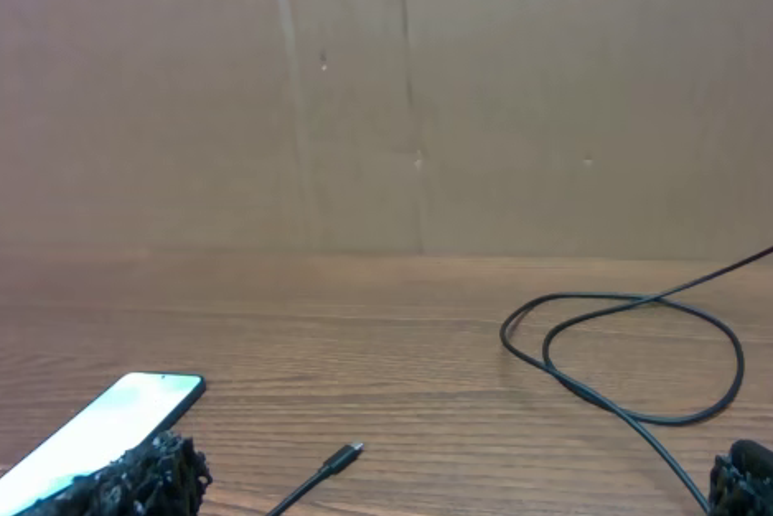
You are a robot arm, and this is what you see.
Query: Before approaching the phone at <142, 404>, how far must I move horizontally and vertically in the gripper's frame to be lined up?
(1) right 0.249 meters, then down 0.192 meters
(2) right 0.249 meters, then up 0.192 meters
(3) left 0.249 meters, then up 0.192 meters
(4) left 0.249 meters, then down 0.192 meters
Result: (4) left 0.249 meters, then down 0.192 meters
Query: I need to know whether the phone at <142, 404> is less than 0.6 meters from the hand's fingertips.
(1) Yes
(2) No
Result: (1) Yes
